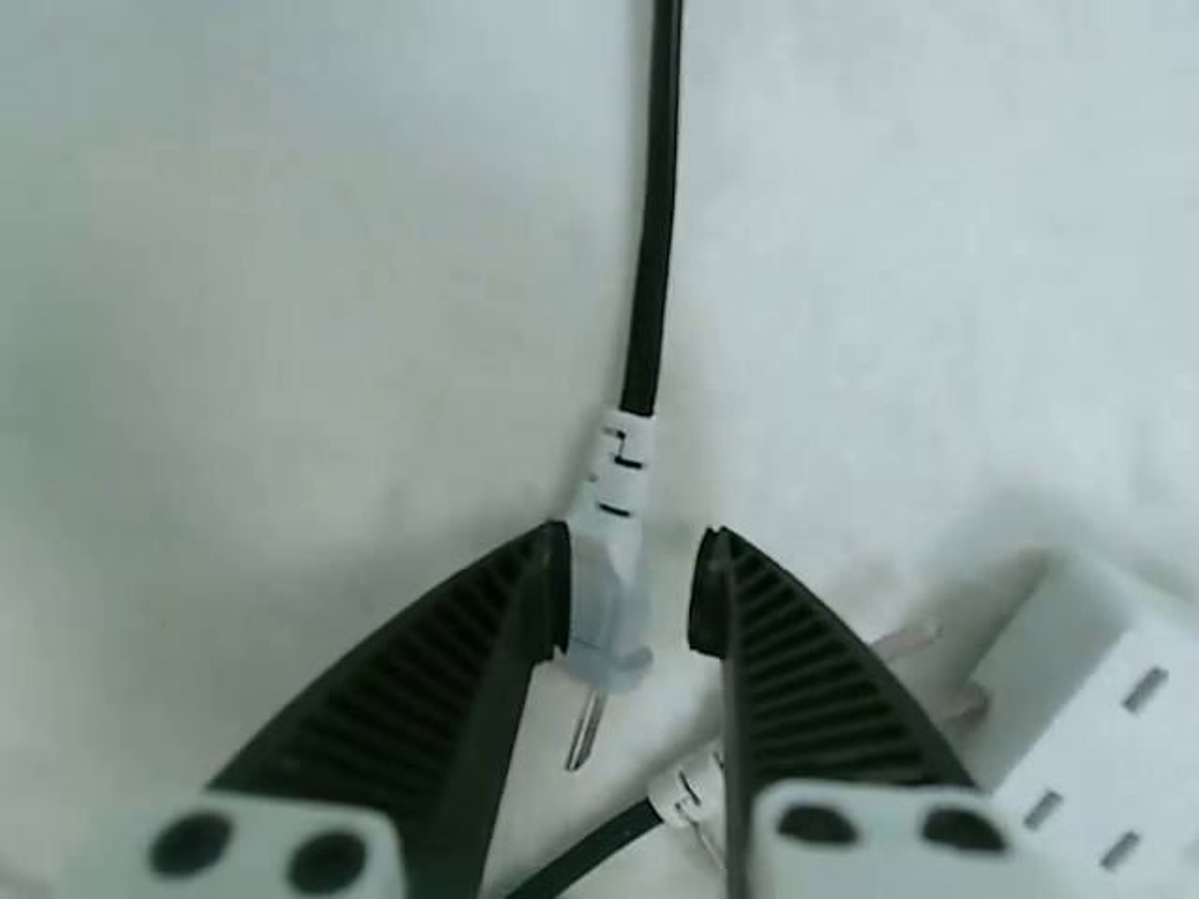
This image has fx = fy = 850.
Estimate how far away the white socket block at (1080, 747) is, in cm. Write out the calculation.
True span ~ 4.5 cm
Edges: (1080, 564), (1080, 858)
Span in pixels = 858 - 564 = 294 px
Depth = focal length * true span / span in pixels = 850 * 4.5 / 294 = 13.0 cm
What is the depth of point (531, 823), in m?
0.162
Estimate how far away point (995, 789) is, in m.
0.128
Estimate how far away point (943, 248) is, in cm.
12.5
